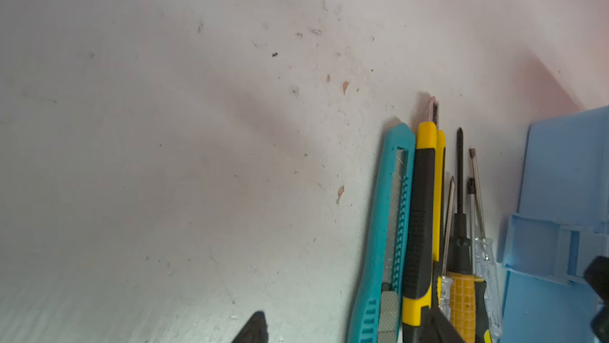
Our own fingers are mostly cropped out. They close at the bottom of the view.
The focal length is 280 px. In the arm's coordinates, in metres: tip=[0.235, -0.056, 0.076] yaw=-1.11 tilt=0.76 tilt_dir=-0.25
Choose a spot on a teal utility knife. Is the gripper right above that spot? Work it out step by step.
Teal utility knife: pixel (375, 320)
Spot straight below the gripper: (272, 277)
Gap right in the image: about 0.060 m
Gap up in the image: about -0.030 m
Image right, in the arm's axes = (cos(yaw), sin(yaw)) = (cos(-1.11), sin(-1.11)) = (0.445, -0.896)
Image up, in the arm's axes = (-sin(yaw), cos(yaw)) = (0.896, 0.445)
Move = gap right * image right + gap up * image up = 0.060 * (0.445, -0.896) + (-0.030) * (0.896, 0.445) = (0.000, -0.067) m
Goal = tip + move = (0.235, -0.056) + (0.000, -0.067) = (0.235, -0.123) m
Distance to move = sqrt(0.000^2 + (-0.067)^2) = 0.067 m
Lined up (within 0.02 m)? 0.067 >= 0.02, so no
